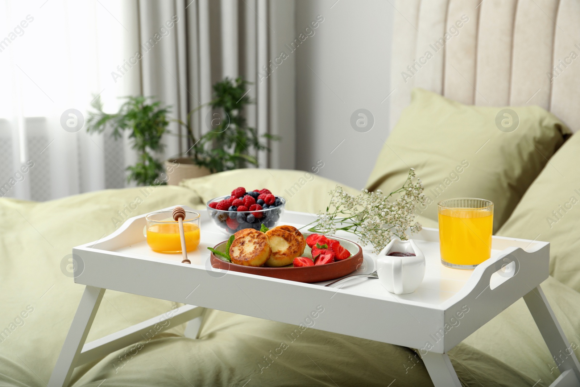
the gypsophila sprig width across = 3.7 inches
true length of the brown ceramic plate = 8.0 inches
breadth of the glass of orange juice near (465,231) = 2.9 inches
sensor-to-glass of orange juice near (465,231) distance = 45.8 inches
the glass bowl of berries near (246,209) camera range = 51.7 inches
